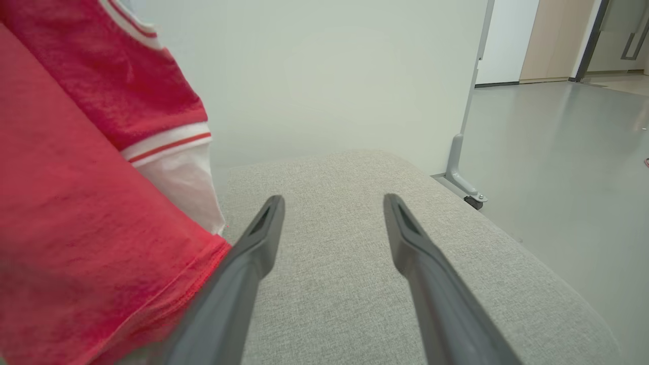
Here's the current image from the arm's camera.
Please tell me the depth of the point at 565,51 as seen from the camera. 2.68 metres
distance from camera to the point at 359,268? 0.25 metres
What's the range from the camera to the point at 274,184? 0.39 metres
